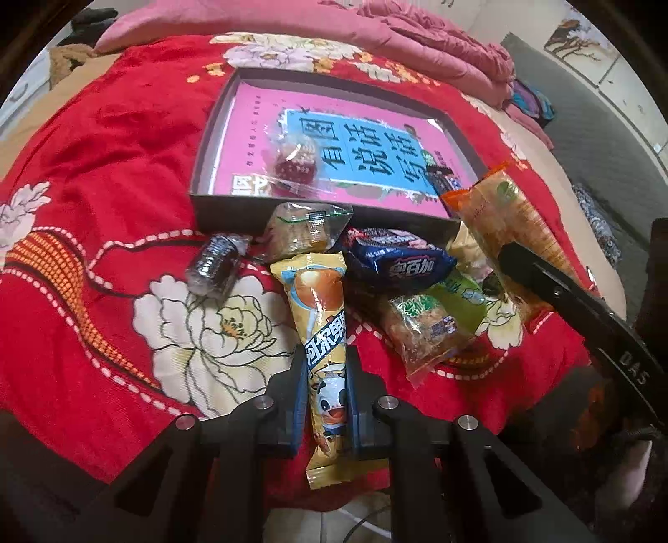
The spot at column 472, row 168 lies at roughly 273 mm from the camera.
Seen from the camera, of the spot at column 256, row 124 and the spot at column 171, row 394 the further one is the spot at column 256, row 124.
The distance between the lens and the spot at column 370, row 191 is 210 mm.
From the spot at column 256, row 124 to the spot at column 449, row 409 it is 293 mm.
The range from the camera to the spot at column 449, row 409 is 150 mm.
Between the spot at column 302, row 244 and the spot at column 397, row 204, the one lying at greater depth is the spot at column 397, row 204.
